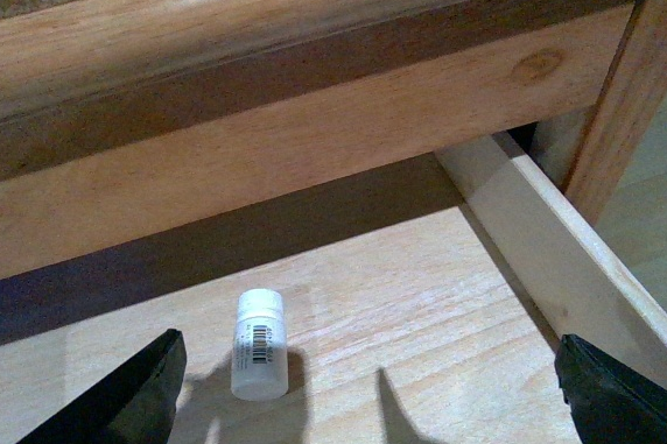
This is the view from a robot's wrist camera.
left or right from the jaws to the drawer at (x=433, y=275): right
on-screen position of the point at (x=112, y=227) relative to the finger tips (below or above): above
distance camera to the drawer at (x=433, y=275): 0.295 meters
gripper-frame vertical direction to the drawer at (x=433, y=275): down
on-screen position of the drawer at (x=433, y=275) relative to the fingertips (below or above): above
